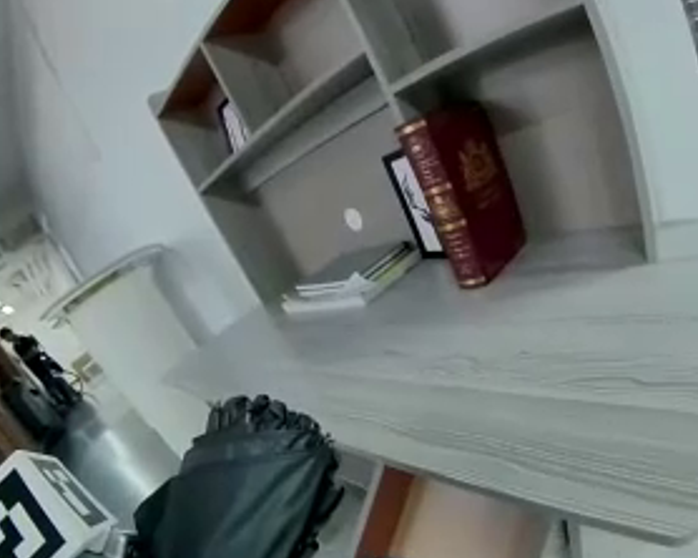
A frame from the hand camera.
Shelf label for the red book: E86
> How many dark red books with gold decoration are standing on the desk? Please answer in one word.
One
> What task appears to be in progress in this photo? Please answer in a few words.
Moving a folded black umbrella near a desk
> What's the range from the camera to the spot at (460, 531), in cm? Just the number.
29.2
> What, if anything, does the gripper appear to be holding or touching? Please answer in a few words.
A black, gathered fabric item, apparently an umbrella
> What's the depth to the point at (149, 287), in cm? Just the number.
119.2
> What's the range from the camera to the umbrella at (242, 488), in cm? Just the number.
17.2
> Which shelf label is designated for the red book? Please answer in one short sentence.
The red book is designated for shelf label E86.
